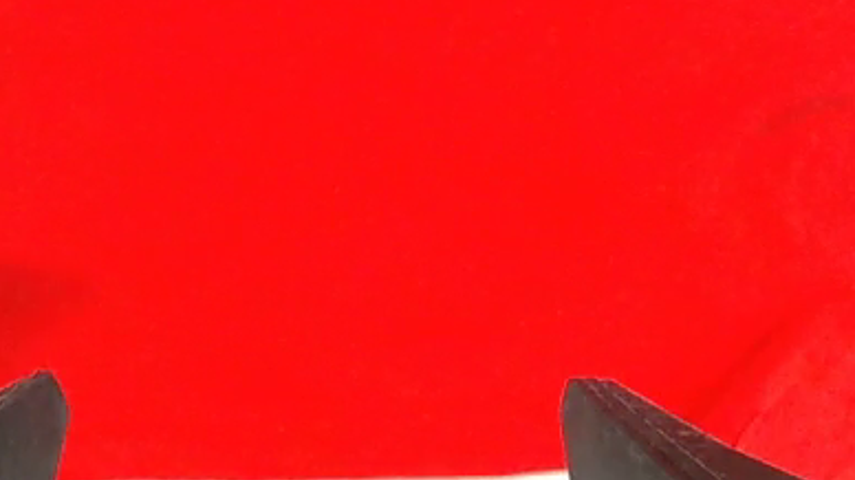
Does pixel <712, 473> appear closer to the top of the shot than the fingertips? no
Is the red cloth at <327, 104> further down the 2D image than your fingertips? no
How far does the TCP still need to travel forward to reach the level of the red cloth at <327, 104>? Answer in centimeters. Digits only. 12.5
